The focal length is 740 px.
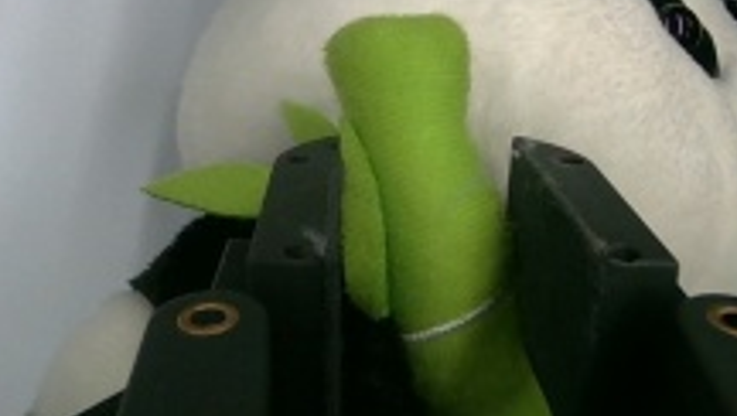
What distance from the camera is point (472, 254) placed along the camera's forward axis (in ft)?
0.28

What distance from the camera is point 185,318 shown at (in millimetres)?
69

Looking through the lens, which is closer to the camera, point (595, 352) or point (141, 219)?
point (595, 352)

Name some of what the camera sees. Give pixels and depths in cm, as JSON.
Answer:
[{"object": "green bamboo stalk", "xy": [414, 165], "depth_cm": 8.3}]

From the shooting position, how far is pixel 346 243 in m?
0.08

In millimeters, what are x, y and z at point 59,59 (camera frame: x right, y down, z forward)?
(-103, -49, 242)

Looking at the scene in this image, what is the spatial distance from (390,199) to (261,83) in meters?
0.05

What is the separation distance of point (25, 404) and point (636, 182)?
0.18 meters

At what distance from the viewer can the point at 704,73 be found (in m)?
0.13

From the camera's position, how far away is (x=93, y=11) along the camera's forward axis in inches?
9.75

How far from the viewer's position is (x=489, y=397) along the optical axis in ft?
0.28

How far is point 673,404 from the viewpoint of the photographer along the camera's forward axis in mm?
71

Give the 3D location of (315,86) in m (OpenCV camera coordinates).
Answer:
(-0.009, -0.020, 0.119)

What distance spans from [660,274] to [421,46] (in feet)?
0.12

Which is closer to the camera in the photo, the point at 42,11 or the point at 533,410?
the point at 533,410

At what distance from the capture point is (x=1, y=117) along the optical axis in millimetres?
234

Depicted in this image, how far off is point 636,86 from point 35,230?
0.608 ft

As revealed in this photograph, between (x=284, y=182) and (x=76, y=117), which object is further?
(x=76, y=117)
